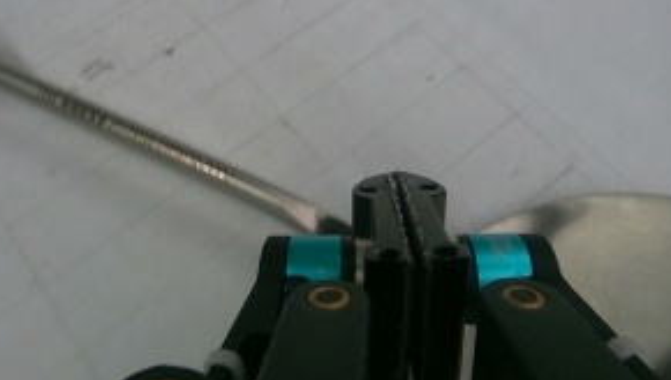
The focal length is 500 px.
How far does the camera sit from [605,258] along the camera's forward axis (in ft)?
0.33

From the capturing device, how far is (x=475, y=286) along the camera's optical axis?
7.7 centimetres

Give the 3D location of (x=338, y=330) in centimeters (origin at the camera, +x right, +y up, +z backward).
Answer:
(0.0, -1.7, -6.2)

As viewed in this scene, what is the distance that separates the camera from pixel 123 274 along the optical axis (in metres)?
0.12

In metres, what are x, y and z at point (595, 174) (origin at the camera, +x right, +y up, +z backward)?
(0.065, 0.004, -0.125)

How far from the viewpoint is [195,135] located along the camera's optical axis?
13.3 cm

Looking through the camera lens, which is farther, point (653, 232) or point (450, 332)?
point (653, 232)

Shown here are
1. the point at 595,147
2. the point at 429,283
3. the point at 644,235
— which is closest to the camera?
the point at 429,283

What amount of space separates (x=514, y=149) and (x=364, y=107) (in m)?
0.04

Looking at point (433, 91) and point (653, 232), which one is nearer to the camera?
point (653, 232)

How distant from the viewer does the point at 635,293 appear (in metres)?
0.10

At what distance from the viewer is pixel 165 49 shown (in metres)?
0.14

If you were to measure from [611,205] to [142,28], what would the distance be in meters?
0.14

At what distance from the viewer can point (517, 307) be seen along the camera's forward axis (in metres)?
0.07

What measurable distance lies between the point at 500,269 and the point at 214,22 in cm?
11.1

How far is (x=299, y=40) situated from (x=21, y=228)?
0.09 metres

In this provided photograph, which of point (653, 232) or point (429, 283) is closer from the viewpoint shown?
point (429, 283)

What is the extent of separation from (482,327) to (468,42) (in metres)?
0.10

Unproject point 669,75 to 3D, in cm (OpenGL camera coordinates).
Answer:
(9.1, 3.1, -13.5)

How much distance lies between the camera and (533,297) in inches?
2.70

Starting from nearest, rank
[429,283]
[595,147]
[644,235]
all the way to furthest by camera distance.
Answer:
[429,283] < [644,235] < [595,147]

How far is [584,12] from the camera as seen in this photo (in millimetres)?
145

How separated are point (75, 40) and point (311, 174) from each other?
3.23 inches
